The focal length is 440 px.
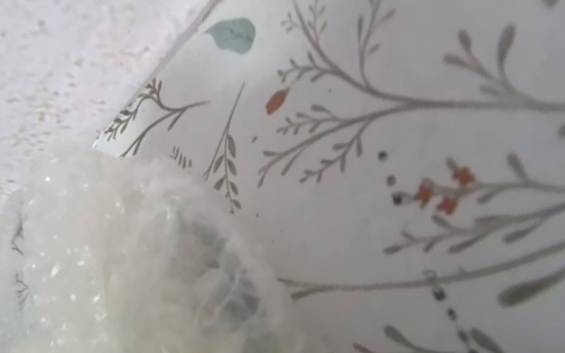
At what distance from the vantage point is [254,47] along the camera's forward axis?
151 millimetres

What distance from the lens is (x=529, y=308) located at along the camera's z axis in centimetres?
8.8

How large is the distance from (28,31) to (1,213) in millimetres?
172

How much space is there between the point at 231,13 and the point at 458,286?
0.117 meters

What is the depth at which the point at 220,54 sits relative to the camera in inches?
6.43

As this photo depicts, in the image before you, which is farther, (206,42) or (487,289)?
(206,42)

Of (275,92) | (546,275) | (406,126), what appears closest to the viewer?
(546,275)

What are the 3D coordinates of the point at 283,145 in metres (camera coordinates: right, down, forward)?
(-0.001, -0.009, 0.135)

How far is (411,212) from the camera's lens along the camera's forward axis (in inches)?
4.16

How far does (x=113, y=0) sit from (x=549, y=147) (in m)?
0.187

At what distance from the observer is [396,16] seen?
11.7 centimetres

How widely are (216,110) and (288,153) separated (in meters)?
0.041

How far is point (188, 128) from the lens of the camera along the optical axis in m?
0.169

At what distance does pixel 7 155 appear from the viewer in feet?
0.880

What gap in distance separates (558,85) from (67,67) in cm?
22.0

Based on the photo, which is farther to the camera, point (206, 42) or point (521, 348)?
point (206, 42)

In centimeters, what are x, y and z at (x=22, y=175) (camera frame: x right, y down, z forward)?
(-18.6, -0.1, 28.9)

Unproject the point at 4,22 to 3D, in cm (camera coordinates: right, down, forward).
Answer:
(-13.3, -6.9, 19.3)

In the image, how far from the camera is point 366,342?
0.107 m

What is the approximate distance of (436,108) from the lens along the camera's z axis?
0.106 meters

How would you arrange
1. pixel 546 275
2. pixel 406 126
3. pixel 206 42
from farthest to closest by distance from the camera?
pixel 206 42 > pixel 406 126 > pixel 546 275

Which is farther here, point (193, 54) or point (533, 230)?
point (193, 54)
